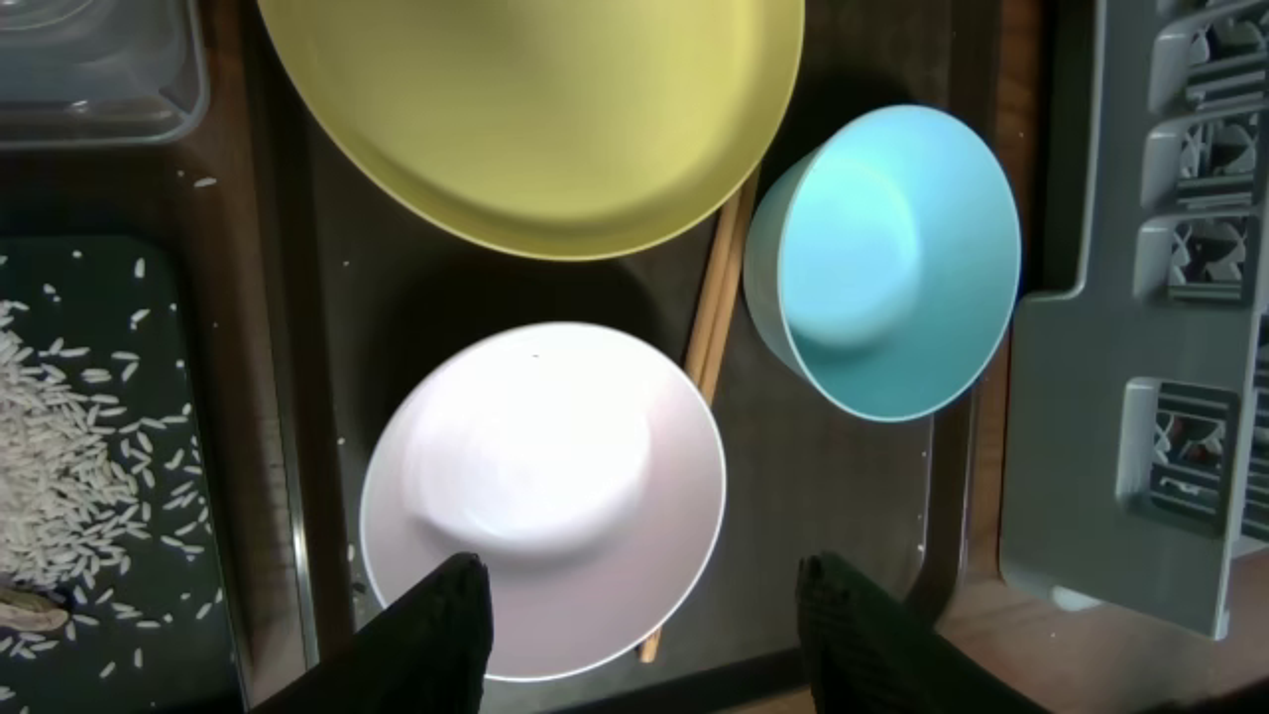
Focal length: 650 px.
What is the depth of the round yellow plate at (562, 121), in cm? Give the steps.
Actual size ≈ 15.8 cm
Edges: (326, 129), (776, 129)
Size in pixels = 776 − 326 = 450 px
Distance from the camera = focal length × actual size / size in pixels = 650 × 15.8 / 450 = 22.8 cm
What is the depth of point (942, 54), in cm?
29.4
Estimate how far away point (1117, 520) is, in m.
0.30
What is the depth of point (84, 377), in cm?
19.2
